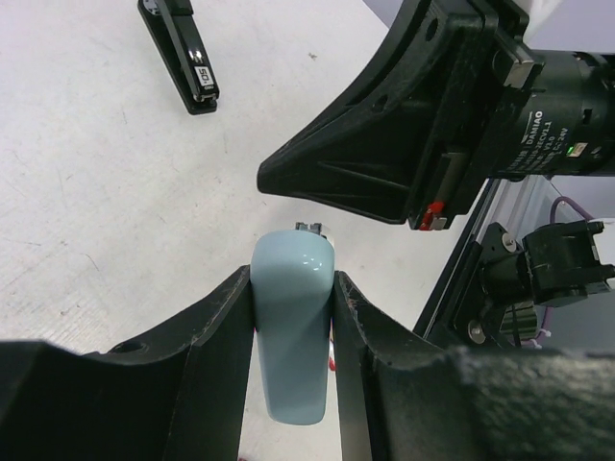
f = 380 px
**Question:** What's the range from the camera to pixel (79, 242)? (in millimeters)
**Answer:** around 309 mm

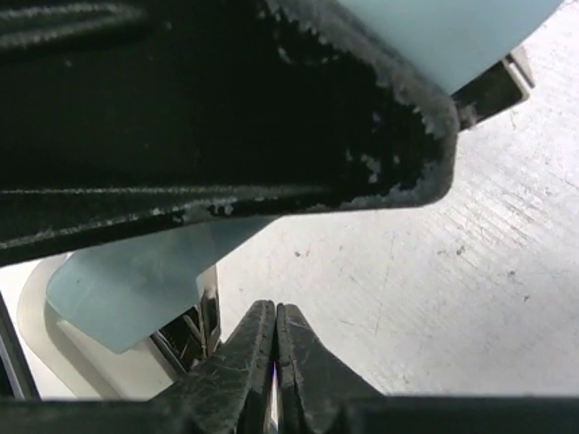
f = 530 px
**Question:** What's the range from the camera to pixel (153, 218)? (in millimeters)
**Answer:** around 62 mm

